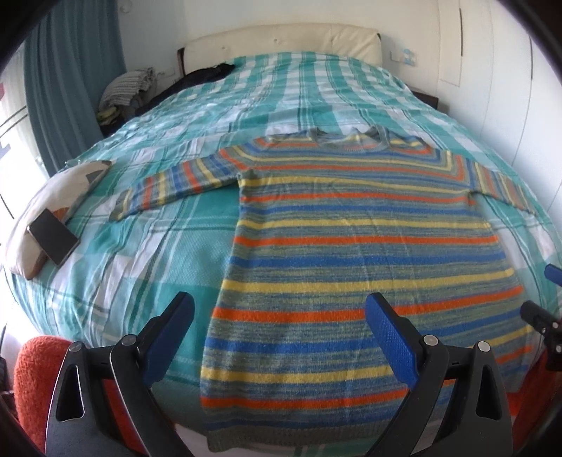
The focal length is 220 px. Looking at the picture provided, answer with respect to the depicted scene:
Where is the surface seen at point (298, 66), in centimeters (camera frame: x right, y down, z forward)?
(13.6, -112.0, 114.4)

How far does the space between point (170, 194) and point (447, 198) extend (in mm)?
433

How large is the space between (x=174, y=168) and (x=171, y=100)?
1335mm

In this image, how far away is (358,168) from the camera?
321 mm

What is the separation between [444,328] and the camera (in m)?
0.140

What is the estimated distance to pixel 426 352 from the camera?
0.187ft

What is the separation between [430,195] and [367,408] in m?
0.286

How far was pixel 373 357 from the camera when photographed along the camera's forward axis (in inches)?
5.58

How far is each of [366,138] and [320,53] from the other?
140.7 centimetres

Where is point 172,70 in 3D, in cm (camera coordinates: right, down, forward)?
(-104.9, -161.8, 151.7)

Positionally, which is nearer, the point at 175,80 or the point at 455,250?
the point at 455,250

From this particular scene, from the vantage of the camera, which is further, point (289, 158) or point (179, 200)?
point (289, 158)

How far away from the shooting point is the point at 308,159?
34.9 cm

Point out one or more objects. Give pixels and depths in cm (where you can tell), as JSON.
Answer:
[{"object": "striped knit sweater", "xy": [351, 246], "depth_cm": 21.4}, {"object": "cream headboard", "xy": [281, 38]}, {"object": "pillow", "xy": [52, 196]}, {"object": "orange fabric", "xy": [35, 386]}, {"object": "phone", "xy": [52, 237]}]

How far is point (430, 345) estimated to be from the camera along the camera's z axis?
2.37 inches

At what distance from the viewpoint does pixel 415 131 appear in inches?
17.21

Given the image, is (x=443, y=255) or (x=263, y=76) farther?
(x=263, y=76)

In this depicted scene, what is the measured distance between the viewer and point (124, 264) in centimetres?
22.2
